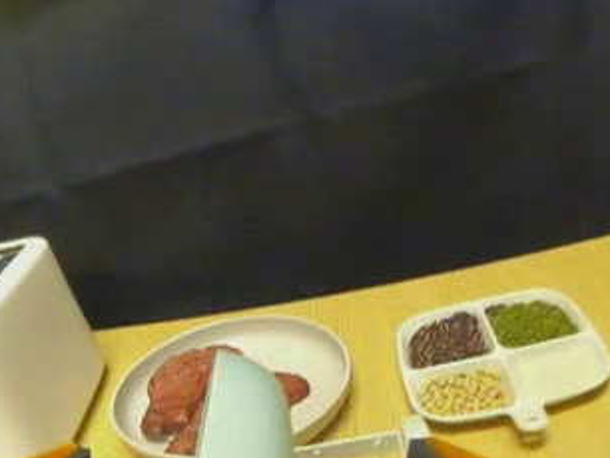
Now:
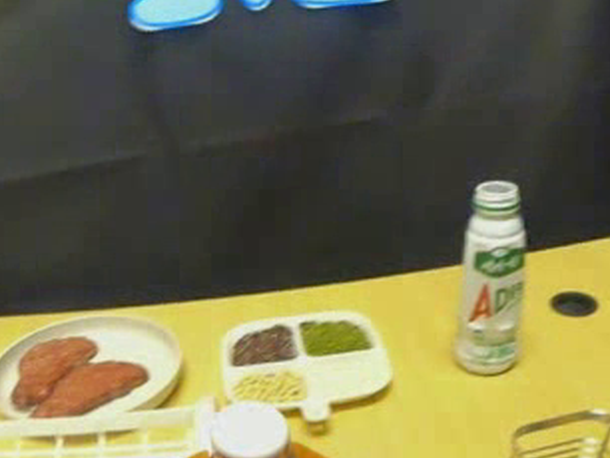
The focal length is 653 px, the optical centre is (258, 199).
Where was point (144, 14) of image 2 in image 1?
out of view
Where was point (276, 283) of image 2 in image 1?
[446, 263]
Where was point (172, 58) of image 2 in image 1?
[295, 13]
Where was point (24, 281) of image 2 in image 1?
[148, 284]
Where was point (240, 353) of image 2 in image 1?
[419, 351]
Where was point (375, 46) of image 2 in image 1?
out of view
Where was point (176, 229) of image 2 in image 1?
[325, 210]
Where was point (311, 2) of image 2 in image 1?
out of view
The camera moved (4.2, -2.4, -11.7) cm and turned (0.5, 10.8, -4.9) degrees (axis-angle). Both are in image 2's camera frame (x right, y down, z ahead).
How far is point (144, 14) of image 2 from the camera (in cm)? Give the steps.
In image 1: out of view, so can't triangulate
Estimated depth ~ 76.0 cm
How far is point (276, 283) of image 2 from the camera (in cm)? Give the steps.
In image 1: (446, 263)
Lens distortion: too large to triangulate
Estimated depth ~ 87.0 cm
